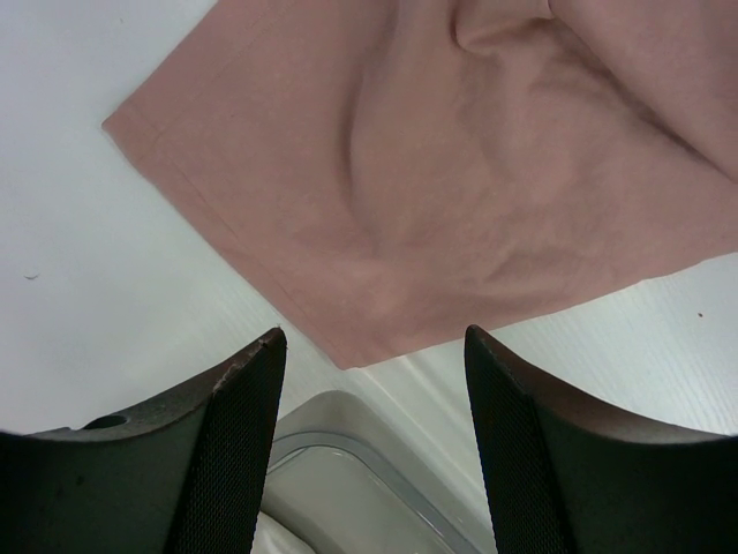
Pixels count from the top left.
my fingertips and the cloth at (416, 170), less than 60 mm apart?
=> no
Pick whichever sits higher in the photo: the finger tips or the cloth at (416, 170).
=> the cloth at (416, 170)
